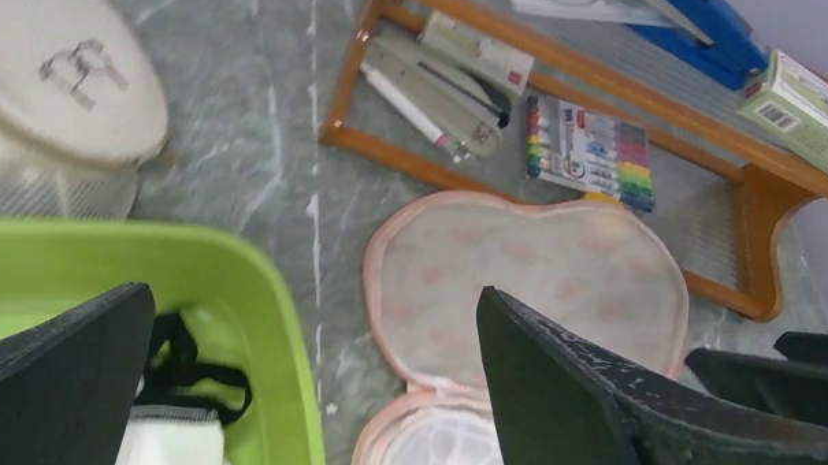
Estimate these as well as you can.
Would you say the laundry bag seen at (14,130) is left or right of the gripper? left
Along the approach direction, how far must the gripper still advance to reach the laundry bag seen at (14,130)? I need it in centimeters. 16.5
